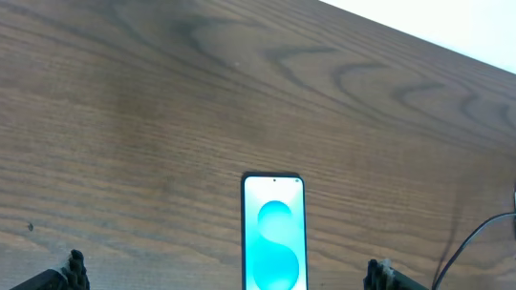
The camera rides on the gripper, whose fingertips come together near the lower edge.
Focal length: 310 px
remaining stroke from the jaw tips to the phone at x=274, y=246 (millimetres) ... 195
the phone at x=274, y=246 lateral offset relative to the gripper (millimetres; positive means left) ... -50
